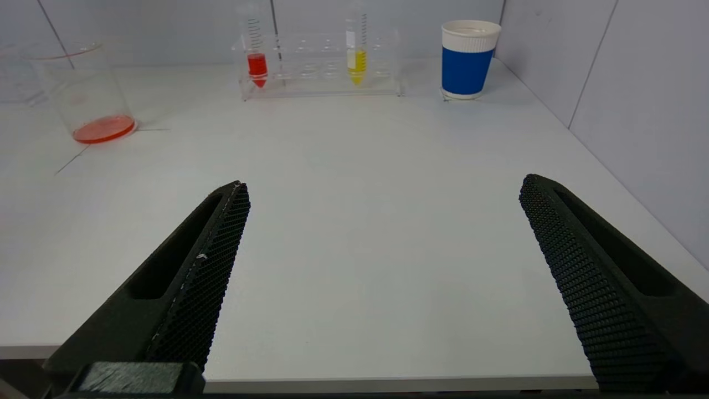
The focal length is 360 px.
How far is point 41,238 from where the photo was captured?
1.031 ft

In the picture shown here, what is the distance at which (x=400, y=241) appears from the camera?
11.74 inches

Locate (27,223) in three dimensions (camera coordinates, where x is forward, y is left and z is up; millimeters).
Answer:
(330, 304, -18)

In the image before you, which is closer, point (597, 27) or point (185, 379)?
point (185, 379)

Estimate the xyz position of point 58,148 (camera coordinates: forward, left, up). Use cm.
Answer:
(44.1, 36.8, 6.9)

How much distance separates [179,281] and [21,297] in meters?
0.28

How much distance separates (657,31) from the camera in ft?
0.99

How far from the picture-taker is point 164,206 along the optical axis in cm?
34.3

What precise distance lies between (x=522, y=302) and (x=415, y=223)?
10.5 cm

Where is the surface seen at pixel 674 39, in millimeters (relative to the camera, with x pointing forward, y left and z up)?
(284, -252, 131)

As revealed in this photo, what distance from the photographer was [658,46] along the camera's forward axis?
0.986 feet

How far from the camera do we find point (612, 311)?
7.6 cm

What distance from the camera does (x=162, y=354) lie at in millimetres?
67

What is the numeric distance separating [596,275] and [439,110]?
1.441 ft

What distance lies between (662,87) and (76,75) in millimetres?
571

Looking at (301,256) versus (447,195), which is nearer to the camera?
(301,256)

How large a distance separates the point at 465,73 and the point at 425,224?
27.7 cm

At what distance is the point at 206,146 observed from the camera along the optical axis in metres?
0.43

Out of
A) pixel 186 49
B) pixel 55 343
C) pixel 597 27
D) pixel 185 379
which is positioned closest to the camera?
pixel 185 379

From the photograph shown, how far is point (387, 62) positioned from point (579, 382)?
1.693 ft

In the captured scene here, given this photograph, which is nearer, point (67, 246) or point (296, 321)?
point (296, 321)

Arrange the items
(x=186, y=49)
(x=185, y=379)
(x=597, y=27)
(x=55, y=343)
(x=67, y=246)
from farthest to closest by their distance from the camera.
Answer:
(x=186, y=49)
(x=597, y=27)
(x=67, y=246)
(x=55, y=343)
(x=185, y=379)

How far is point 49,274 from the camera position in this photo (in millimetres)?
281
